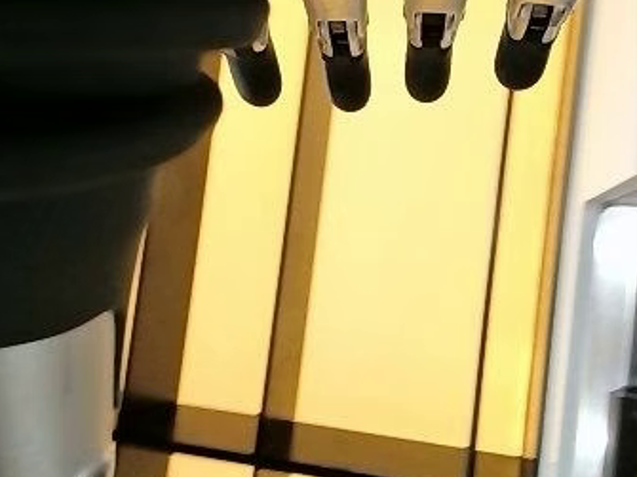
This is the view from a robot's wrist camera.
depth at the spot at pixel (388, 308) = 635 mm
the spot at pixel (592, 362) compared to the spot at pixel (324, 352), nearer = the spot at pixel (592, 362)
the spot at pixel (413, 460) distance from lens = 622 mm
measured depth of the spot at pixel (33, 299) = 65 mm
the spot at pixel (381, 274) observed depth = 639 mm
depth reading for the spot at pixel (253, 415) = 666 mm
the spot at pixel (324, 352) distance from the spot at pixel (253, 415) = 108 mm
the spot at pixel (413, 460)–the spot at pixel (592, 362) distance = 260 mm
